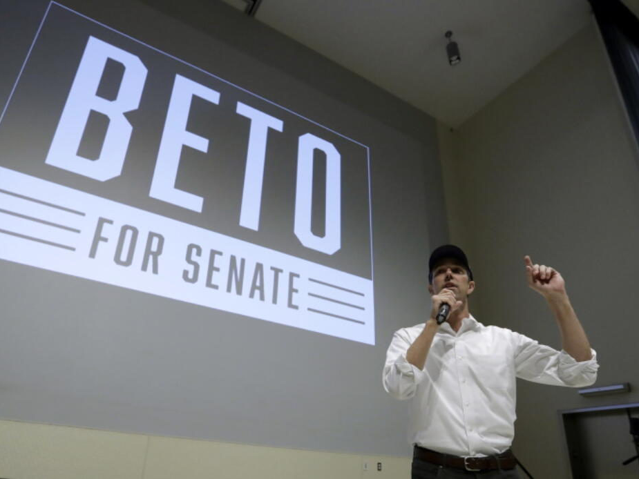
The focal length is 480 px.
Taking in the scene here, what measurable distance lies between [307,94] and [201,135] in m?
1.18

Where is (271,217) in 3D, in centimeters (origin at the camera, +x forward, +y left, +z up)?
(307, 31, 14)

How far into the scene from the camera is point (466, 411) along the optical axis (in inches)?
51.7

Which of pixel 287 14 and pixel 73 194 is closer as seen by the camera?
pixel 73 194

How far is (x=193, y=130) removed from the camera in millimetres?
3019

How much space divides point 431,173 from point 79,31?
3.06m

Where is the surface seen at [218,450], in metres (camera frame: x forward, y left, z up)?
(2.38, 0.50, -1.05)

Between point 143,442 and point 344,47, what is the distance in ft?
11.8

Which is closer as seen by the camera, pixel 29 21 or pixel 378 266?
pixel 29 21

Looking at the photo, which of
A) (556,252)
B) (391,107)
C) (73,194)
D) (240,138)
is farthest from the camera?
(391,107)

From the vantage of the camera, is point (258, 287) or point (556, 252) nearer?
point (258, 287)

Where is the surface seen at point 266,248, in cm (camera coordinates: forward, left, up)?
(292, 32, -5)

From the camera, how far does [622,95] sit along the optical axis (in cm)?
364

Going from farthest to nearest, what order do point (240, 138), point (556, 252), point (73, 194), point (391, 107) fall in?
point (391, 107)
point (556, 252)
point (240, 138)
point (73, 194)

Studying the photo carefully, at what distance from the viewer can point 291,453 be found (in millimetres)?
2567

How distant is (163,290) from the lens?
2476 mm

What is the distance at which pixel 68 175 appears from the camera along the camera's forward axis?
2.44 metres

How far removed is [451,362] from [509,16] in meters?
3.82

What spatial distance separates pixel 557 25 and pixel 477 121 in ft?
3.73

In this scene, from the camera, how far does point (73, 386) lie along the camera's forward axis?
7.03 feet

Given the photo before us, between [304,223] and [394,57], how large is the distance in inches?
87.7

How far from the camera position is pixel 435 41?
173 inches

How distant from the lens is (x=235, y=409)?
98.5 inches
